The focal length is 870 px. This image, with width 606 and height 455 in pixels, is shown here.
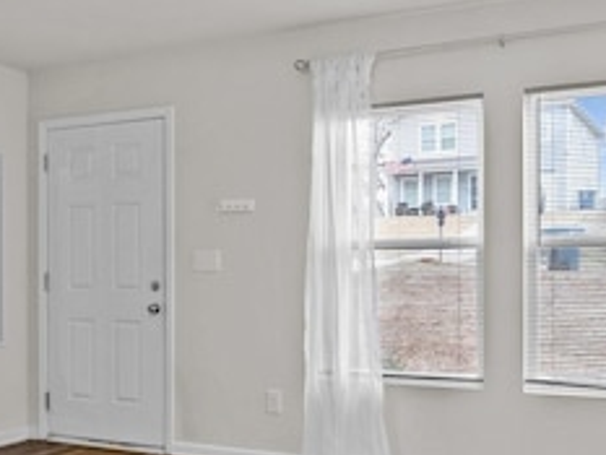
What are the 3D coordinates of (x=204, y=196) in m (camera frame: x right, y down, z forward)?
(-0.65, -0.19, 5.58)

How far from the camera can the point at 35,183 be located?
612 centimetres

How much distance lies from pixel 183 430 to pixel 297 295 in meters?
1.21

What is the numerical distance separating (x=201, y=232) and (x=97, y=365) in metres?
1.22

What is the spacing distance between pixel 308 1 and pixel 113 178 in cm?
188

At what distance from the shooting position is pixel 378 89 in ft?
16.9

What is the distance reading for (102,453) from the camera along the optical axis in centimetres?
557

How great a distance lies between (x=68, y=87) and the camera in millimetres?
6055

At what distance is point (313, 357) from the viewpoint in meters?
4.98

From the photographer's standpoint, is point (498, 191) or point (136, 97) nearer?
point (498, 191)

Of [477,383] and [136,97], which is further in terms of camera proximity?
[136,97]

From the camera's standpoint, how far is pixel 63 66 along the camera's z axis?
6.08m

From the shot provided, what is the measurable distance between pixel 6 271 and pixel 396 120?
286cm

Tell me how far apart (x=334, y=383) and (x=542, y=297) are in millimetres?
1211

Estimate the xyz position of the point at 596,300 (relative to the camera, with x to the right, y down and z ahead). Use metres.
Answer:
(1.49, 0.39, 4.63)

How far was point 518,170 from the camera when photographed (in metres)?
4.79

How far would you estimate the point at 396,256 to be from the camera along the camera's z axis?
507 cm

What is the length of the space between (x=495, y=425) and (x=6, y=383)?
130 inches

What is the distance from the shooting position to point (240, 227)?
5.47 m

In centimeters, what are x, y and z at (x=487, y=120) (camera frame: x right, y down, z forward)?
(98, -56, 489)
